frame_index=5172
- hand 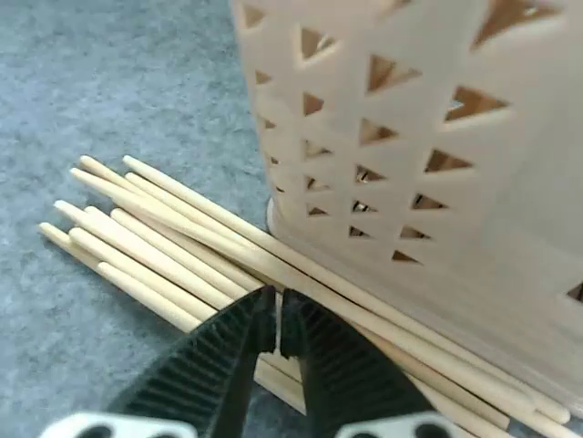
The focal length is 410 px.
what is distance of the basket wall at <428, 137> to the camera Looking through the camera, the basket wall at <428, 137> is about 80 millimetres away.
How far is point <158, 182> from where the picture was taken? The distance between the lens and point <158, 182> is 176 millimetres.
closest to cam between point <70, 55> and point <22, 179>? Between point <70, 55> and point <22, 179>, the one more in the foreground is point <22, 179>.
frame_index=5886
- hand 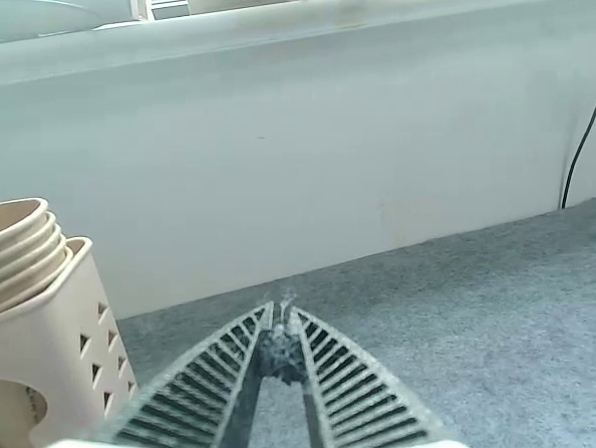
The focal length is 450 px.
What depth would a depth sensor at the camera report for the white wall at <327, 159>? In this image, the depth of the white wall at <327, 159> is roughly 467 millimetres.
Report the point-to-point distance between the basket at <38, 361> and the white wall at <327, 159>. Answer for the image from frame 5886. Going straight from the basket at <38, 361> to the white wall at <327, 159> covers 339 millimetres.
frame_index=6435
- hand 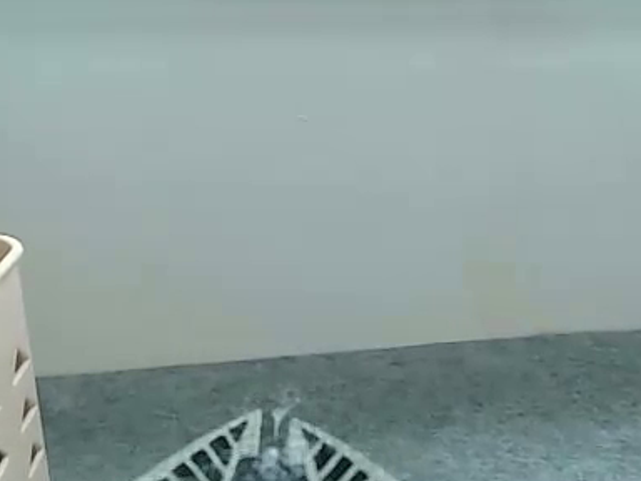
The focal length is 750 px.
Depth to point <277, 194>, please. Point <277, 194> has a depth from the camera of 460 millimetres.
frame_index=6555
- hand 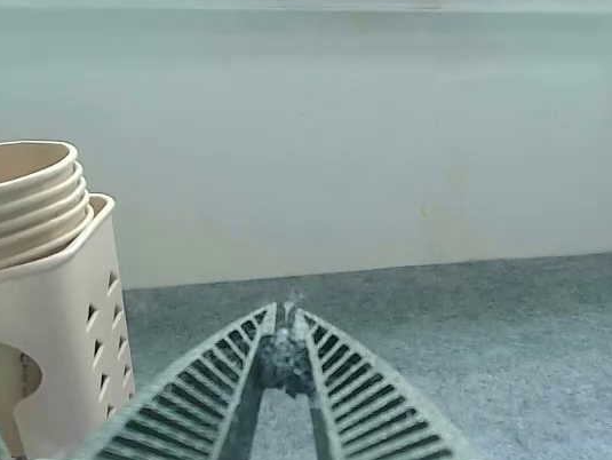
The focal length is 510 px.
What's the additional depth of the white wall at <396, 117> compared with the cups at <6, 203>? The range offset of the white wall at <396, 117> beyond the cups at <6, 203> is 288 millimetres.
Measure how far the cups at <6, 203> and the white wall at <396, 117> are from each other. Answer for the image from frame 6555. From the cups at <6, 203> to the white wall at <396, 117> it is 350 millimetres.
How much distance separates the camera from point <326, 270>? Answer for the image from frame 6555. Point <326, 270> appears at a camera distance of 508 millimetres.
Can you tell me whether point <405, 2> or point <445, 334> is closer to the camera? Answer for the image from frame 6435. In the depth comparison of point <405, 2> and point <445, 334>, the closer one is point <405, 2>.
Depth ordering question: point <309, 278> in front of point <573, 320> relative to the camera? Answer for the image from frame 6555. No
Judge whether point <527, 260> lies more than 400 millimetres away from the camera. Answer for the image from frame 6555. Yes
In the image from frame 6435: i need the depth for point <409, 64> Looking through the camera, point <409, 64> is about 444 millimetres away.
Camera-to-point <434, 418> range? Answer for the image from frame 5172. From where the picture was taken, point <434, 418> is about 74 millimetres away.
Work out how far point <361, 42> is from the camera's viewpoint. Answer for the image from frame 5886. Point <361, 42> appears at a camera distance of 431 millimetres.
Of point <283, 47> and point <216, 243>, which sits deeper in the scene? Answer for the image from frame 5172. Out of point <283, 47> and point <216, 243>, the one further from the camera is point <216, 243>.
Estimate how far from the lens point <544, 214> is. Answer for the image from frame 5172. Looking through the camera, point <544, 214> is about 77 millimetres away.
